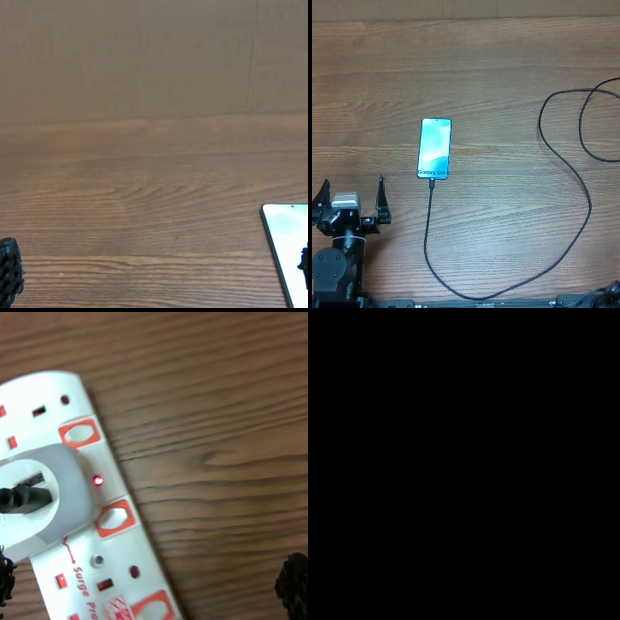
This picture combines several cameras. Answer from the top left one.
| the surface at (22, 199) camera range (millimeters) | 400 |
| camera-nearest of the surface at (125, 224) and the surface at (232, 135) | surface at (125, 224) |
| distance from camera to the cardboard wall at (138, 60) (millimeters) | 565 |
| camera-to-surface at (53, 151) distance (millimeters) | 517 |
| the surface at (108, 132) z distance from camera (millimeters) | 570 |
